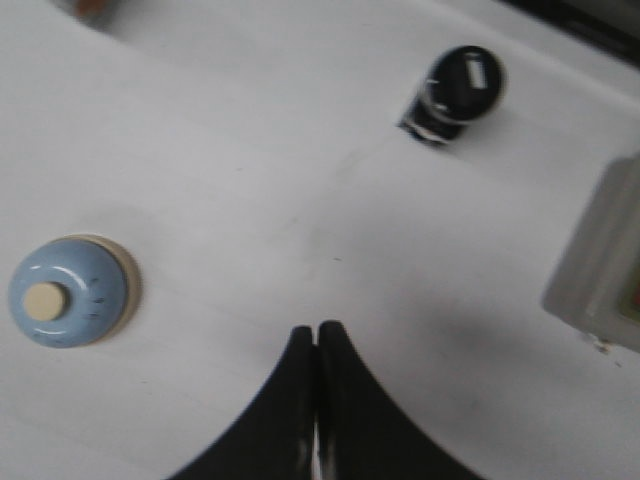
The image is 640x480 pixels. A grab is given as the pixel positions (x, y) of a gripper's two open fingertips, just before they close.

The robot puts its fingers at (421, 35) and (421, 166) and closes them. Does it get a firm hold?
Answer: Yes

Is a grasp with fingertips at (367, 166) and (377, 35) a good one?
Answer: No

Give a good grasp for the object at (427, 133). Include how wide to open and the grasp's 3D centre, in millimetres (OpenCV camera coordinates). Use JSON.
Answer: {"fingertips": [[413, 55], [479, 144]], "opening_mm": 56, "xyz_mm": [66, -65, 250]}

